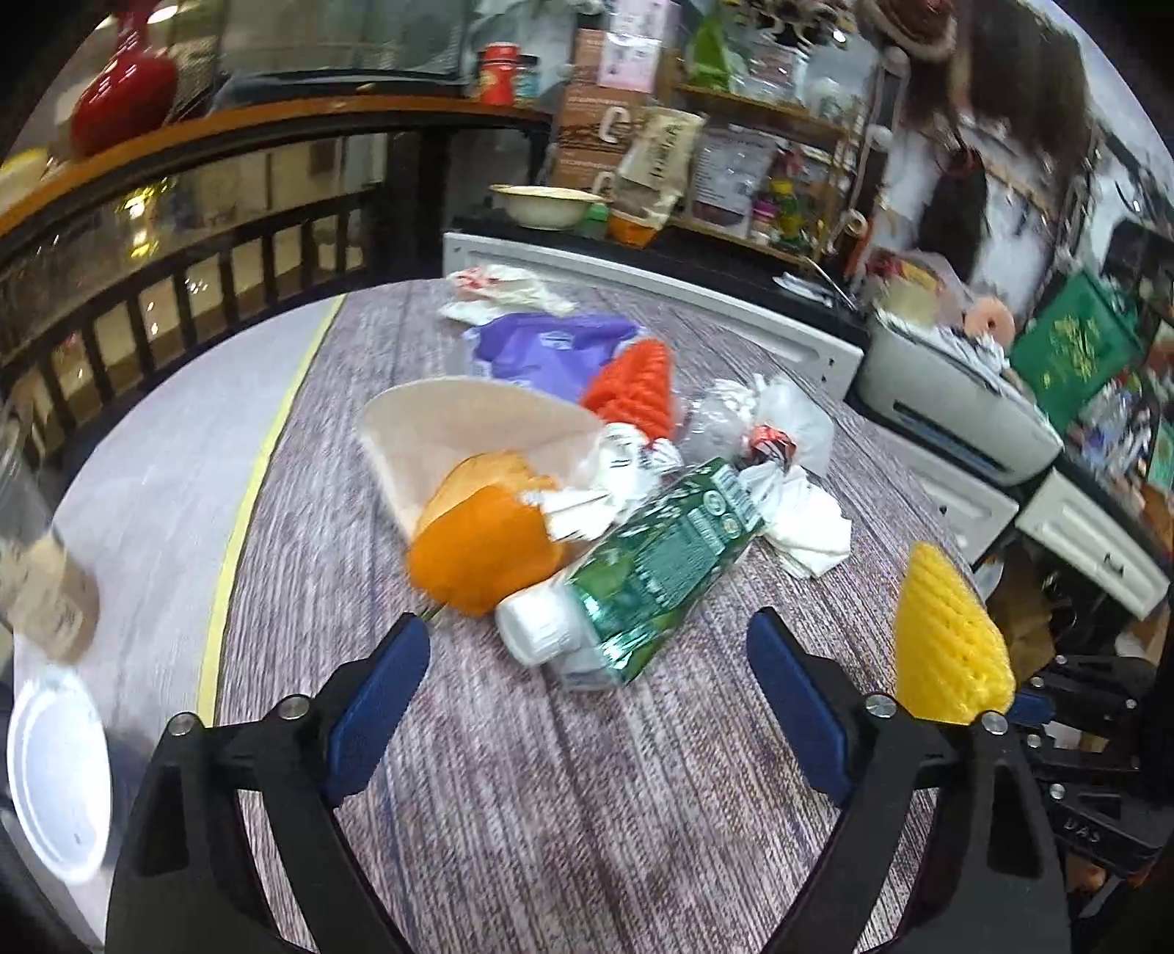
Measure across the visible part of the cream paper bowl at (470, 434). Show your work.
Real size: about 10.8 cm
Edges: (371, 473), (581, 408)
Apparent size = sqrt((581 - 371)^2 + (473 - 408)^2) = 220 px
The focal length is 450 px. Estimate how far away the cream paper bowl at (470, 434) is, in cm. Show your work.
Depth = focal length * real size / apparent size = 450 * 10.8 / 220 = 22.1 cm
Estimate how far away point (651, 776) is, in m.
0.16
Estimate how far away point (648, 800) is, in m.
0.15
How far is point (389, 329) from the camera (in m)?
0.41
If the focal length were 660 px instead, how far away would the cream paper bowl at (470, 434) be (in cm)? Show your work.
Depth = focal length * real size / apparent size = 660 * 10.8 / 220 = 32.4 cm
